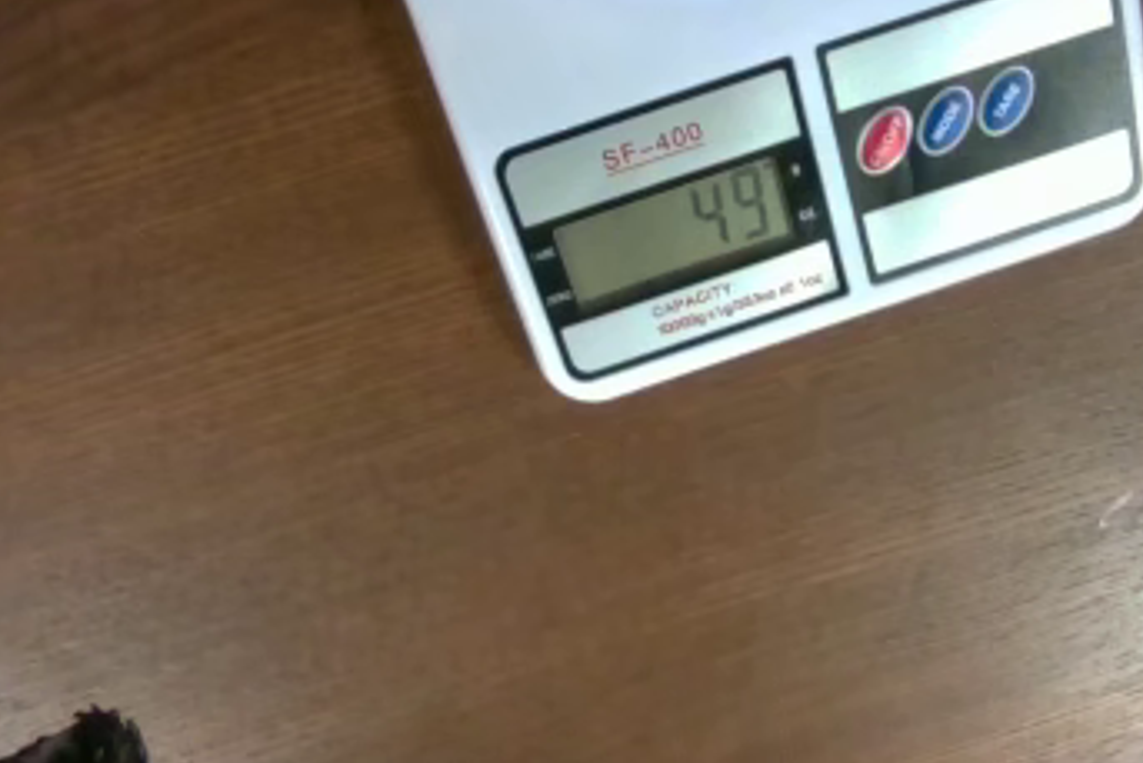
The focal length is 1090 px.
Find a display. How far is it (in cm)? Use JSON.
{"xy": [708, 221], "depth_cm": 24.4}
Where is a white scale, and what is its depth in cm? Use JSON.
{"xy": [788, 64], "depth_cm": 23.4}
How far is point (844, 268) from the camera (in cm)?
25.2
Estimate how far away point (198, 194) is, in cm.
25.0
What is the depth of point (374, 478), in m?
0.272
